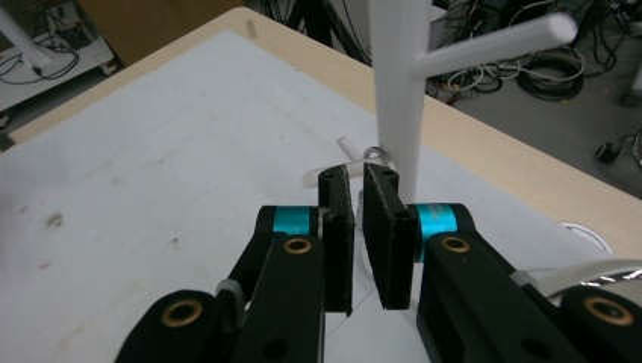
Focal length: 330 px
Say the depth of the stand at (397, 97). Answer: About 12.8 cm.
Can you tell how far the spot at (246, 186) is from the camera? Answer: About 34.2 cm.
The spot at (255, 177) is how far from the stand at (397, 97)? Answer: About 24.1 cm.
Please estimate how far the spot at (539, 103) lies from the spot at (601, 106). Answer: About 22.2 cm.
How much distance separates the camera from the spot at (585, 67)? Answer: About 146.3 cm.
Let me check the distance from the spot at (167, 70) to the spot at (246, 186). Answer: About 28.2 cm.
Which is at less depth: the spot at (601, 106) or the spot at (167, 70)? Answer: The spot at (167, 70).
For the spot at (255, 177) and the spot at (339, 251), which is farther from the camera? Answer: The spot at (255, 177).
